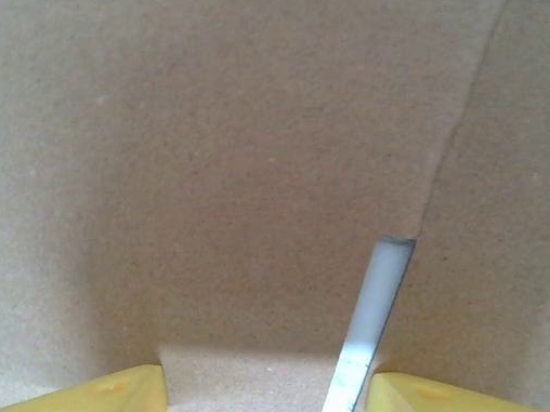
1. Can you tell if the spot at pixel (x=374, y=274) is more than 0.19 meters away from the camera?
no
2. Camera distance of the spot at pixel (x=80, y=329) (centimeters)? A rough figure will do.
It's about 9 centimeters away.
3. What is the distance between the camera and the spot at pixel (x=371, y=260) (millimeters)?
That's 77 millimeters.
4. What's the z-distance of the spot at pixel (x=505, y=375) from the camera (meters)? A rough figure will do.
The depth is 0.09 meters.
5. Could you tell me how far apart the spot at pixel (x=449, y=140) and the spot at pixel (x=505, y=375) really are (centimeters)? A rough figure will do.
Best guess: 5 centimeters.
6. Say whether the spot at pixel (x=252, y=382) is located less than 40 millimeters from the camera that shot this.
no
